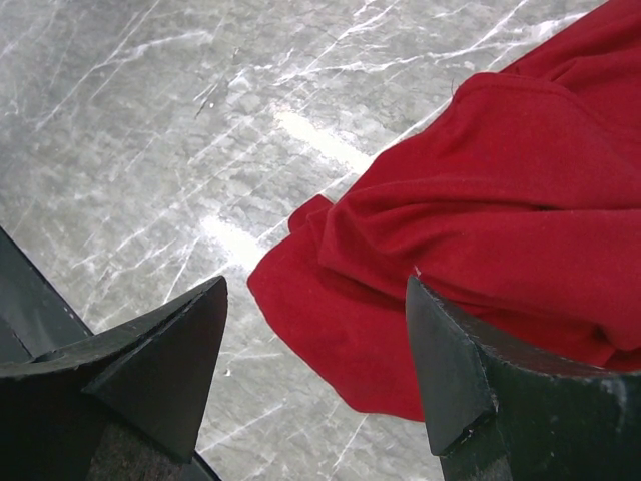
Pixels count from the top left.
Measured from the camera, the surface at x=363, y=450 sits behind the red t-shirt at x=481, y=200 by 8 centimetres.
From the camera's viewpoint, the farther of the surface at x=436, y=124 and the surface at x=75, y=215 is the surface at x=75, y=215.
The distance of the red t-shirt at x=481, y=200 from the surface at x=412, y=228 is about 4 centimetres.
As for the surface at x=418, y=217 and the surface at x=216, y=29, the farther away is the surface at x=216, y=29.
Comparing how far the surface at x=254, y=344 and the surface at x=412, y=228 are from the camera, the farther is the surface at x=254, y=344.
